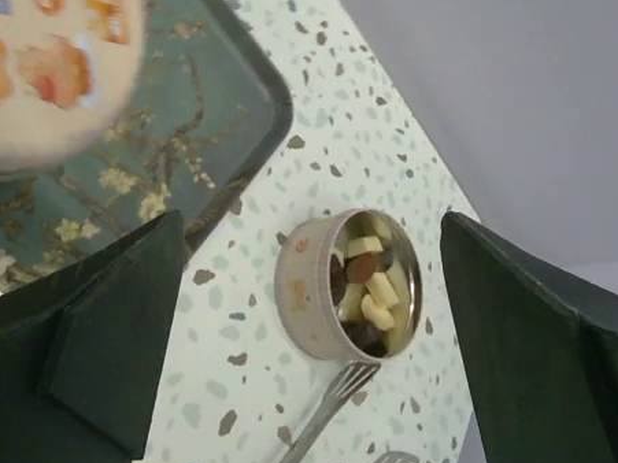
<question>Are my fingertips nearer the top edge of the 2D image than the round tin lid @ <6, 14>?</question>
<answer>no</answer>
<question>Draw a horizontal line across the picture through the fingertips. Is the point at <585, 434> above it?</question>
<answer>no</answer>
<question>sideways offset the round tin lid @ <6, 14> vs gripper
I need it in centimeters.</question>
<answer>left by 8.7 centimeters</answer>
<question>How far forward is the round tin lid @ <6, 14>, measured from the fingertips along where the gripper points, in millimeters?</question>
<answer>about 47 millimeters</answer>
